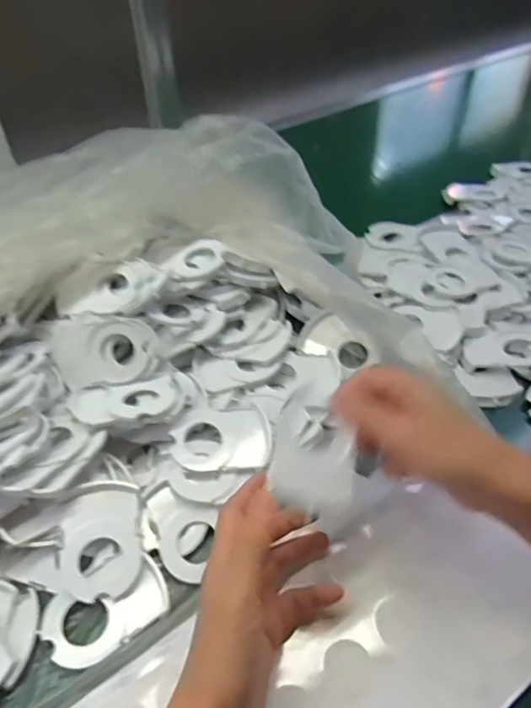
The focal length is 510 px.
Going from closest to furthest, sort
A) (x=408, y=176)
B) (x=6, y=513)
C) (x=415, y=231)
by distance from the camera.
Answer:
(x=6, y=513)
(x=415, y=231)
(x=408, y=176)

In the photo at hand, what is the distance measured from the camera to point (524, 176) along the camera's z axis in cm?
74.9

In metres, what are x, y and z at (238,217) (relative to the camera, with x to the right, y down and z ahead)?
(-0.027, -0.137, 0.513)

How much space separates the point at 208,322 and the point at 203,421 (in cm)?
10.1

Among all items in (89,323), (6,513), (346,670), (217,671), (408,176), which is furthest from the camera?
(408,176)

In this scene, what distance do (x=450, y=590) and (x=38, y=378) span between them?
13.34 inches

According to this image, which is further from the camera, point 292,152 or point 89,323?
point 292,152

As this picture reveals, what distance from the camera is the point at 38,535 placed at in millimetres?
359

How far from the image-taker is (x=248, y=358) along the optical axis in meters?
0.466

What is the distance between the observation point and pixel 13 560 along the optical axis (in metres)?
0.367

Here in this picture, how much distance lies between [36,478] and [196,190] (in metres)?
0.296

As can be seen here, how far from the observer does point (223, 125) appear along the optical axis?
505 mm

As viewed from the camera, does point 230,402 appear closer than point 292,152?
Yes

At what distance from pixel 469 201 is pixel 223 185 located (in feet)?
1.251

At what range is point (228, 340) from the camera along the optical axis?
48.5 centimetres

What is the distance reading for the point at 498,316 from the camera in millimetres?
516

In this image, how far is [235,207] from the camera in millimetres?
508

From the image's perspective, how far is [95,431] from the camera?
15.29 inches

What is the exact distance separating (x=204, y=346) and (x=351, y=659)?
0.281 metres

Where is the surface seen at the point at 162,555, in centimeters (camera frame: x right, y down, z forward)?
(-7.4, 14.4, 36.3)

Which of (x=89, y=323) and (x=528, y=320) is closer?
(x=89, y=323)

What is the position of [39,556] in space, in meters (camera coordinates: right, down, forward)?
(-0.165, 0.148, 0.371)

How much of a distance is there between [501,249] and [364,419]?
0.348 metres
